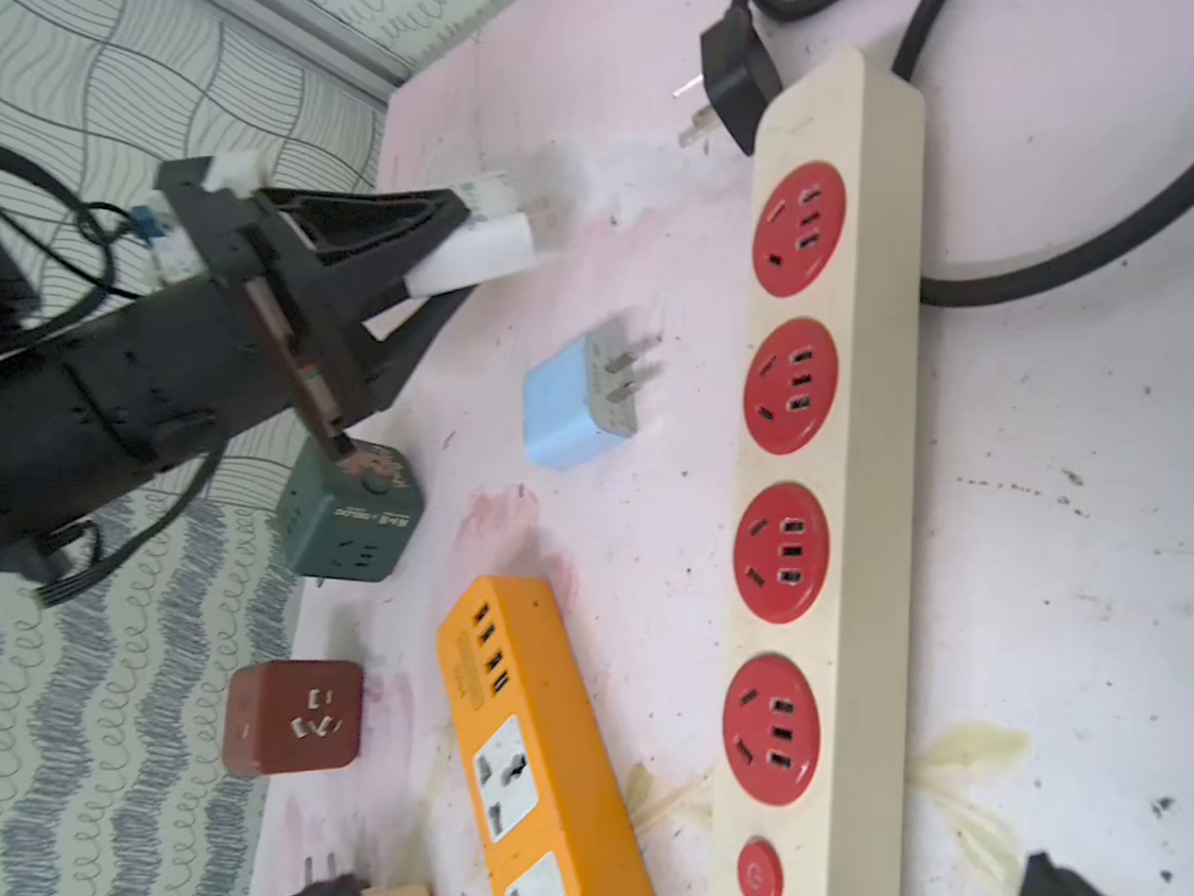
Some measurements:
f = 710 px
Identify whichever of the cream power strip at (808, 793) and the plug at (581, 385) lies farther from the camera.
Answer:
The plug
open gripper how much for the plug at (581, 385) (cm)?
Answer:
5.2cm
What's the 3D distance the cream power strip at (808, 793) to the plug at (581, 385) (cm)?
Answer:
17.3cm
